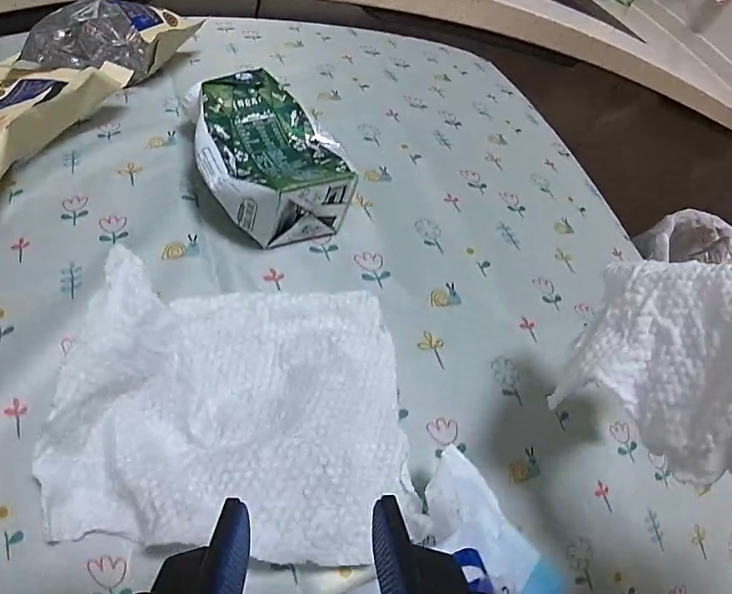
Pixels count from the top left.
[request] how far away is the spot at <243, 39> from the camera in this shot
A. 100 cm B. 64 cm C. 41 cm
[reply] C
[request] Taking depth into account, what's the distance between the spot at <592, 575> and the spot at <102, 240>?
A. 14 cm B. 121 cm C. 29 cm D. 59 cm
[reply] C
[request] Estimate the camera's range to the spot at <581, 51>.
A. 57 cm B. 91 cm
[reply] A
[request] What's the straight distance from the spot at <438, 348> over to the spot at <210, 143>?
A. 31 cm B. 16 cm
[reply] B
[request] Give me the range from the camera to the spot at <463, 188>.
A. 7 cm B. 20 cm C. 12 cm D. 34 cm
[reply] D
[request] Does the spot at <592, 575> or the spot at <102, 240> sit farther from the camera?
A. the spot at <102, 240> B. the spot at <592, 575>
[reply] A
